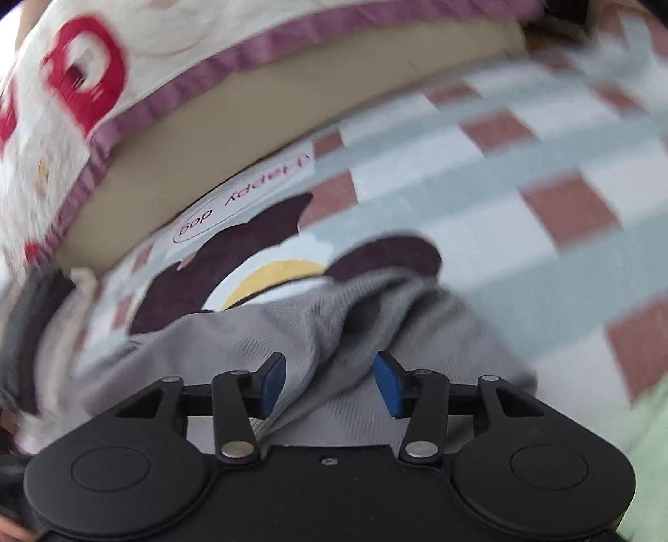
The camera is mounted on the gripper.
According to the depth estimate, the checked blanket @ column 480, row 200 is 23.2 cm from the camera.
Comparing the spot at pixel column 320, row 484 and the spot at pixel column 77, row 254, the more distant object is the spot at pixel column 77, row 254.
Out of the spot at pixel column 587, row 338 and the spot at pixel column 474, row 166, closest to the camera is the spot at pixel column 587, row 338.
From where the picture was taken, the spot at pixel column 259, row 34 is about 31.3 cm away.
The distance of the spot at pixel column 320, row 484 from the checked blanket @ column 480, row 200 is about 25.1 cm.
